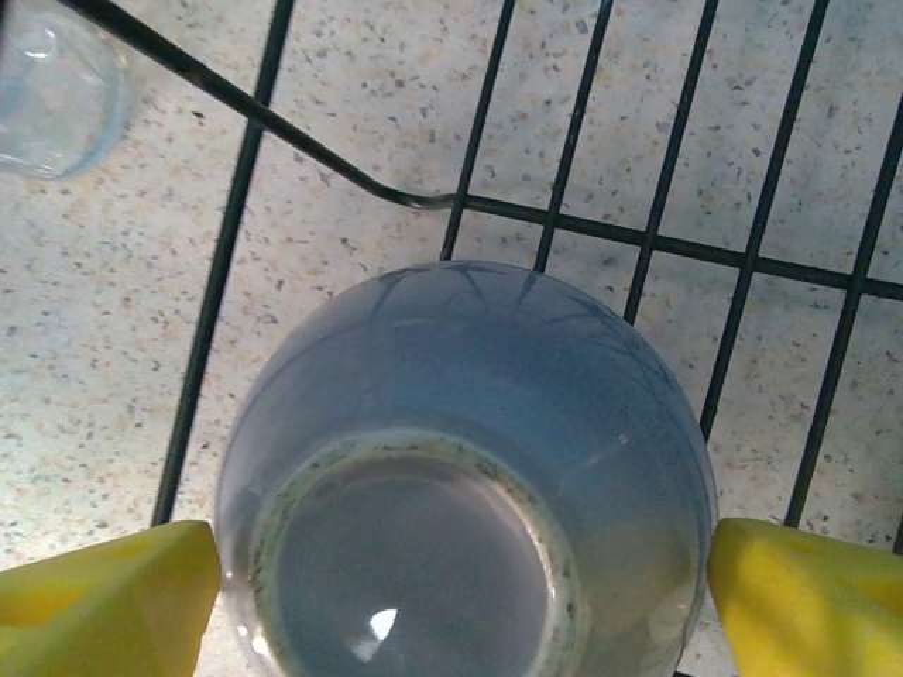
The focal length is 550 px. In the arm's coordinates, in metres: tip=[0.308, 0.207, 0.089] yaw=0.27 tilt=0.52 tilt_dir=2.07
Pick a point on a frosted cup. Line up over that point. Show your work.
Frosted cup: pixel (469, 490)
Spot straight below the gripper: (461, 549)
Error right in the picture: about 0.003 m
Error up in the picture: about 0.014 m
Picture right, in the arm's axes = (cos(yaw), sin(yaw)) = (cos(0.27), sin(0.27)) = (0.964, 0.267)
Picture up, in the arm's axes = (-sin(yaw), cos(yaw)) = (-0.267, 0.964)
Move = error right * picture right + error up * picture up = 0.003 * (0.964, 0.267) + 0.014 * (-0.267, 0.964) = (-0.001, 0.014) m
Goal = tip + move = (0.308, 0.207) + (-0.001, 0.014) = (0.307, 0.221) m
Distance to move = sqrt((-0.001)^2 + 0.014^2) = 0.014 m
Lined up to begin with (within 0.02 m)? 0.014 < 0.02, so yes
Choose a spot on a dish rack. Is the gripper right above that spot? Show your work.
Dish rack: pixel (854, 282)
Spot straight below the gripper: (461, 549)
Error right in the picture: about 0.103 m
Error up in the picture: about 0.054 m
Picture right, in the arm's axes = (cos(yaw), sin(yaw)) = (cos(0.27), sin(0.27)) = (0.964, 0.267)
Picture up, in the arm's axes = (-sin(yaw), cos(yaw)) = (-0.267, 0.964)
Move = error right * picture right + error up * picture up = 0.103 * (0.964, 0.267) + 0.054 * (-0.267, 0.964) = (0.085, 0.080) m
Goal = tip + move = (0.308, 0.207) + (0.085, 0.080) = (0.393, 0.287) m
Distance to move = sqrt(0.085^2 + 0.080^2) = 0.117 m
Lined up (within 0.02 m)? 0.117 >= 0.02, so no
